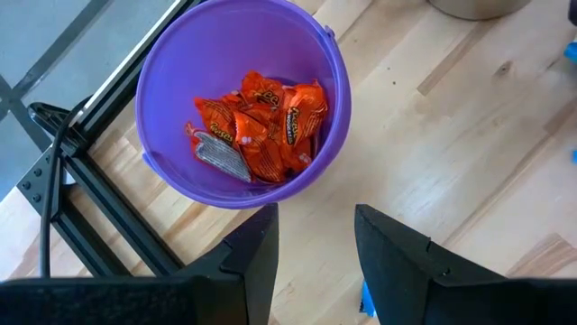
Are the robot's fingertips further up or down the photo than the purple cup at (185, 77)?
down

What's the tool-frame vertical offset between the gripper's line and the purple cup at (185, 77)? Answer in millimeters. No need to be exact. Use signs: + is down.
-42

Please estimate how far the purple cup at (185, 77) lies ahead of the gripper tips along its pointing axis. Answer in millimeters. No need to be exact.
152

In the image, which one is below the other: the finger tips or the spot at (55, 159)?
the finger tips

